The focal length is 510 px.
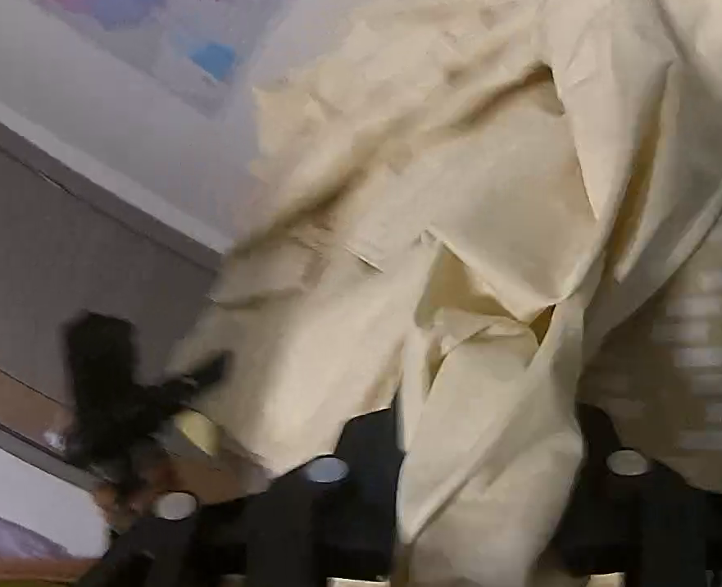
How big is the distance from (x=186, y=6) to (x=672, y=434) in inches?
32.64

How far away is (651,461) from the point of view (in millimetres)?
72

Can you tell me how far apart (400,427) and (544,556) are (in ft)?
0.117

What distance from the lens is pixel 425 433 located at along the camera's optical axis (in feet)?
0.274

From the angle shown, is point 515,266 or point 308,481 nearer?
point 308,481

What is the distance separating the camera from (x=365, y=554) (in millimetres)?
71

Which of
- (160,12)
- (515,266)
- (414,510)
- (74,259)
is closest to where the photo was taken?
(414,510)

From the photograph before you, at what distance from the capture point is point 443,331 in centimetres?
10.0

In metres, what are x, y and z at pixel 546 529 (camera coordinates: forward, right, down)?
(0.068, 0.026, 0.037)

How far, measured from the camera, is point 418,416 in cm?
8.8

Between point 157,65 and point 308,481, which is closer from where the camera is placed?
point 308,481

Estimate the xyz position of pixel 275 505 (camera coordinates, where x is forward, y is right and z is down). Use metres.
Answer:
(0.076, -0.015, 0.034)

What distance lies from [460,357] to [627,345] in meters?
0.064

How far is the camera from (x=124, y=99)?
3.285 ft

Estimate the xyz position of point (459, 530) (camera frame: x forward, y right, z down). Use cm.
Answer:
(7.1, 1.4, 3.7)

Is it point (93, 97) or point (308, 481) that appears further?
point (93, 97)

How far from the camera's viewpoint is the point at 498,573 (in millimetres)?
67

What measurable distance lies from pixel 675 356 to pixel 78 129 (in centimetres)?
151.8

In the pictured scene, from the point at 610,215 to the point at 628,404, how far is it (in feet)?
0.176

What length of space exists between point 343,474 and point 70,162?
5.496 feet

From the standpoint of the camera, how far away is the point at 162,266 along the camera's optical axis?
5.130 ft

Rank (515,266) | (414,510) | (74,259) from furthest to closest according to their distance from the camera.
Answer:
1. (74,259)
2. (515,266)
3. (414,510)

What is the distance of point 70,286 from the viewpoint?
1.403m
